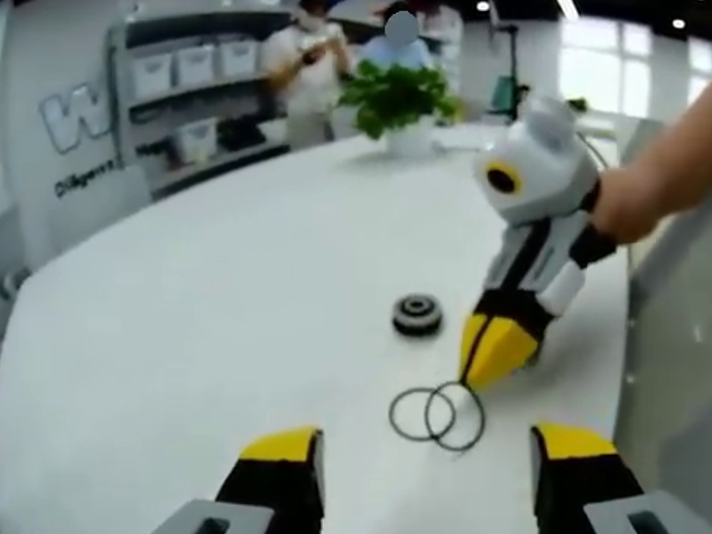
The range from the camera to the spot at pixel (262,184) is 33.8 inches.
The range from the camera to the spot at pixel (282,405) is 8.7 inches.
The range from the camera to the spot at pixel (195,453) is 7.3 inches.
